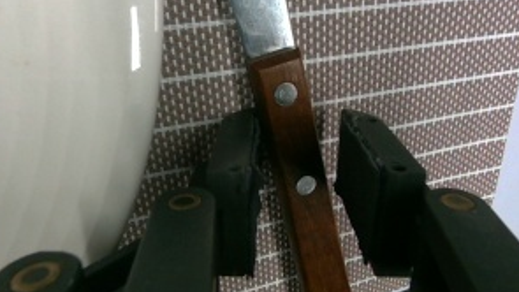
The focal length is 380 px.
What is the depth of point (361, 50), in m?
0.108
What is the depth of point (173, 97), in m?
0.097
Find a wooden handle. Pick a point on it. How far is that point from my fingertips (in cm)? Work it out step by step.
Where the fingertips would meet: pixel (295, 141), depth ≈ 11.2 cm
Wooden handle: pixel (277, 69), depth ≈ 7.9 cm
Forward = object depth − fingertip depth = 7.9 − 11.2 = -3.3 cm
Right of the fingertips ≈ -0.6 cm
Down from the fingertips ≈ -1.7 cm
Total distance = √(forward² + right² + down²) = √((-3.3)² + (-0.6)² + (-1.7)²) = 3.8 cm
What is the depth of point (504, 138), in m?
0.140
